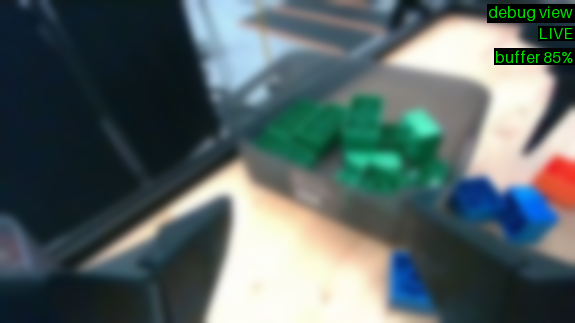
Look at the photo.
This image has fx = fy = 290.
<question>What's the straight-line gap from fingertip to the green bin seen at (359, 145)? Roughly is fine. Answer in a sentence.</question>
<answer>The gap between the jaw tips and the green bin seen at (359, 145) is about 0.16 m.</answer>
